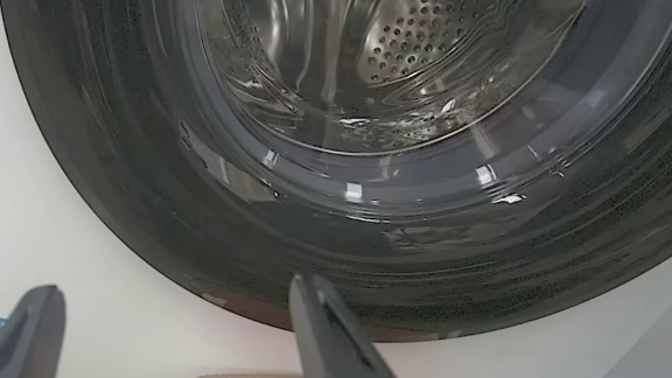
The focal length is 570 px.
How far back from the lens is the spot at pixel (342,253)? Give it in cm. 40.9 cm
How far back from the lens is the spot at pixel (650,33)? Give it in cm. 38.4 cm
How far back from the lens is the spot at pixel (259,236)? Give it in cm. 39.2 cm
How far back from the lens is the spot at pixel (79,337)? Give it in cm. 44.5 cm
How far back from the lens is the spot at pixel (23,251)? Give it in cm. 39.1 cm
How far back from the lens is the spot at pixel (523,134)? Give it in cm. 42.7 cm
